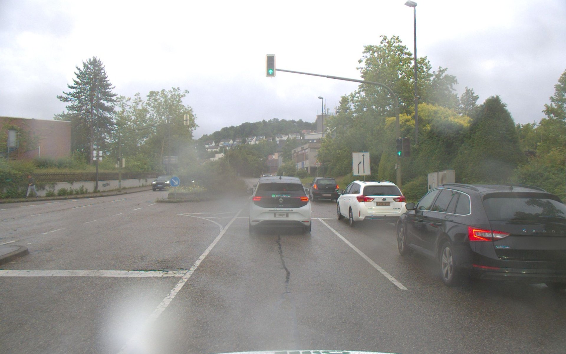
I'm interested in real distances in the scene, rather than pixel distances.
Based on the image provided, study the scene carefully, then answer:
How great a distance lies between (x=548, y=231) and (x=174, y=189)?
24.5 meters

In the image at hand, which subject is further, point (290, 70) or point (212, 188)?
point (212, 188)

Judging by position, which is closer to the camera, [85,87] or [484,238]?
[484,238]

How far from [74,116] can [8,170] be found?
1491 inches

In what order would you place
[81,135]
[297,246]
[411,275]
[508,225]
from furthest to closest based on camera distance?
[81,135] → [297,246] → [411,275] → [508,225]

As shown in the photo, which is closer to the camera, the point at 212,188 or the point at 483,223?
the point at 483,223

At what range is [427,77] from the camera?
5068 cm

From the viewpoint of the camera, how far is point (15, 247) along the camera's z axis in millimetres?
9757

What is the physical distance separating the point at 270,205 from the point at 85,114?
220ft

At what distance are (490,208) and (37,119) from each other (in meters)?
74.3

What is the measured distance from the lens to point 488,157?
18.6 meters

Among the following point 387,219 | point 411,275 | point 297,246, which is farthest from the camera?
point 387,219

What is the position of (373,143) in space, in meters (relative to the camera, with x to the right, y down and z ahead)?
(6.82, -2.35, 37.82)

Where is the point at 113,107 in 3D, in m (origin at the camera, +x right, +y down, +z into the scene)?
(-26.15, -9.49, 71.30)

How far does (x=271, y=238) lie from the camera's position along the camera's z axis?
1250cm

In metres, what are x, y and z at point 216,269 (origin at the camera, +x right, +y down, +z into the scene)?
(-1.20, 1.53, 8.03)

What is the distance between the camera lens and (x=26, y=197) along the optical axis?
115 feet

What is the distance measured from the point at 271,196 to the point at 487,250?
7.17 metres

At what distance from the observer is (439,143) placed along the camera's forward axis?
2244 cm

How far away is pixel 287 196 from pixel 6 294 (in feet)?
24.6

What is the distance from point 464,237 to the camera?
6.21 metres

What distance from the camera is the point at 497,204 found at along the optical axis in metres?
6.19

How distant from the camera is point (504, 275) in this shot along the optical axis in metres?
5.99
